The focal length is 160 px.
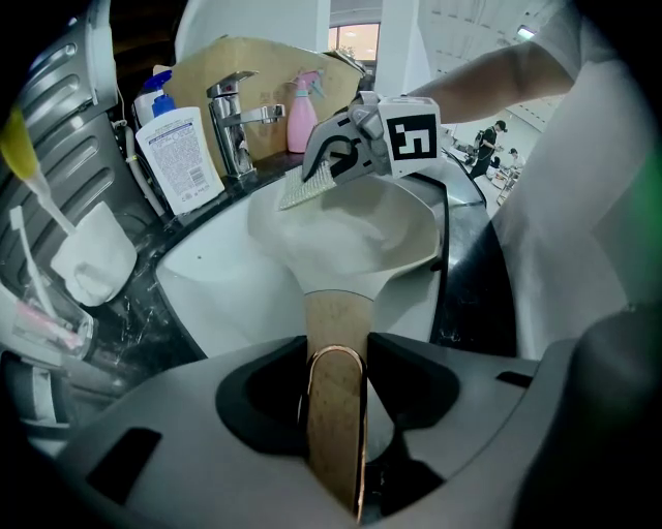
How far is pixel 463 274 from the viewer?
0.433 ft

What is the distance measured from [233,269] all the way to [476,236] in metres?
0.36

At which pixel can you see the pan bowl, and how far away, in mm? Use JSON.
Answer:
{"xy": [352, 232], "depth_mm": 314}

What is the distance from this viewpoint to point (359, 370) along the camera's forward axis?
7.8 centimetres

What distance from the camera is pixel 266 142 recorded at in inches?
12.23

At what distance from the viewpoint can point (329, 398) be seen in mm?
67

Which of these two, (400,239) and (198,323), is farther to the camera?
(400,239)

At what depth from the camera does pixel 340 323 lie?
0.11 metres

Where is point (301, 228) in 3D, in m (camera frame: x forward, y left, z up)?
(0.301, 0.061, 0.064)

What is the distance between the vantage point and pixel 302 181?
0.710 feet

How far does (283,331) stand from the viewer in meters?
0.17

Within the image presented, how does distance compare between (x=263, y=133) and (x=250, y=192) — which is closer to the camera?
(x=250, y=192)

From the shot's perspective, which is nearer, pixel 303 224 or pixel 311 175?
pixel 311 175

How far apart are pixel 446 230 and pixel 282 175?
0.30 meters

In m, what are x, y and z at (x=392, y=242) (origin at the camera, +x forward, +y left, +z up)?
(0.290, -0.115, 0.037)

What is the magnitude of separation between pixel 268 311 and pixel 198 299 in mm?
97

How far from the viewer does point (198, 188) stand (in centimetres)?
17.7

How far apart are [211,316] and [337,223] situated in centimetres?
27.4
